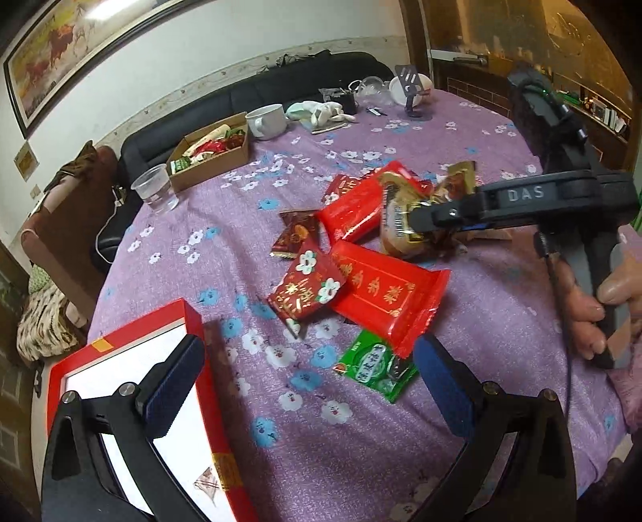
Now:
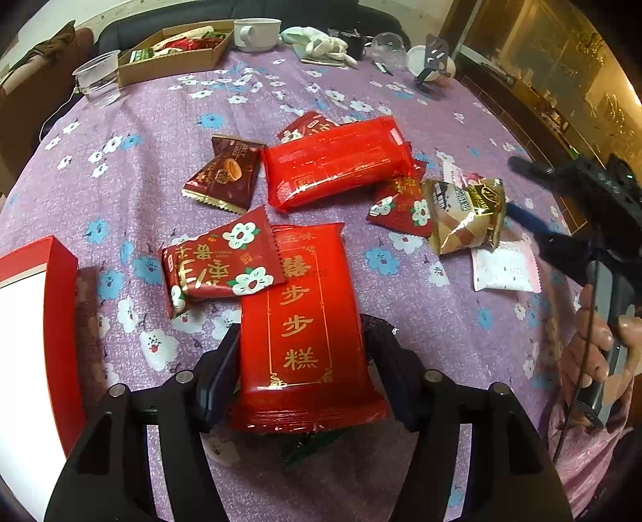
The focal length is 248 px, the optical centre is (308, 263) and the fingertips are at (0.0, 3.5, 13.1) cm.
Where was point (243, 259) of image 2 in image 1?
[317, 278]
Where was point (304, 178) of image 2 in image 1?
[350, 223]
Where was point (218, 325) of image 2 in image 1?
[318, 329]
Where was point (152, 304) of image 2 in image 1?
[271, 330]
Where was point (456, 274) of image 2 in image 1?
[481, 250]
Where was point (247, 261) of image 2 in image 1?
[320, 278]
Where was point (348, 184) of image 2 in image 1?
[380, 217]
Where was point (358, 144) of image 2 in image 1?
[379, 188]
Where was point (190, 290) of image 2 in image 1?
[297, 316]
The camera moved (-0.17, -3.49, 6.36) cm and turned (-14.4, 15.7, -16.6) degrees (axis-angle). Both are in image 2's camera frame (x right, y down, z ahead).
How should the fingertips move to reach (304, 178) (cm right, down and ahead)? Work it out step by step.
In image 1: (350, 223)
Lens distortion: too large to triangulate
Estimated depth ≈ 15.2 cm
Right of the camera ≈ -0.2 cm
Down from the camera ≈ -5.4 cm
Offset = (right, down, depth) - fingertips = (-0.2, -5.4, 15.2) - (0.0, 3.5, 13.1) = (-0.2, -8.9, 2.1) cm
Between the fingers? no
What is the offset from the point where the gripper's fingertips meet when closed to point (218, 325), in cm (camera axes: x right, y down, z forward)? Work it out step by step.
In image 1: (318, 329)
Lens distortion: small
With the camera's turn undone = (318, 329) rotated by (14.4, -15.7, 16.6) degrees = (240, 257)
Parallax in y = 257 - 325 = -68 px
Pixels from centre = 257 - 263 = -6 px
Depth = (focal length · move down - pixels from centre · move ahead) / parallax = (248 · (-3.49) - (-6) · 6.36) / (-68) = (-865.52 - (-38.16)) / (-68) = -827.36 / (-68) = 12.2 cm
Right of the camera ≈ -4.8 cm
Down from the camera ≈ 3.2 cm
Offset = (right, down, depth) - fingertips = (-4.8, 3.2, 12.2) - (0.0, 3.5, 13.1) = (-4.8, -0.3, -0.9) cm
Between the fingers? maybe
